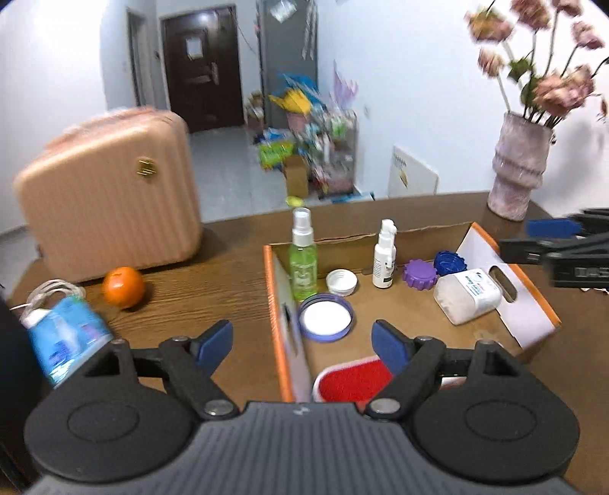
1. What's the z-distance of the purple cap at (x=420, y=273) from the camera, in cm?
37.7 cm
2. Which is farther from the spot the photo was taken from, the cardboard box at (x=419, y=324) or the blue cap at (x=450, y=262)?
the blue cap
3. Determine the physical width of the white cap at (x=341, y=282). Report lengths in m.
0.043 m
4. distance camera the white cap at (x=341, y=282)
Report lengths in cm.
37.7 cm
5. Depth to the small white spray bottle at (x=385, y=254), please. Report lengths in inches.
13.6 in
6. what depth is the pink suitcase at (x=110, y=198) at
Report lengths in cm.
32.4 cm
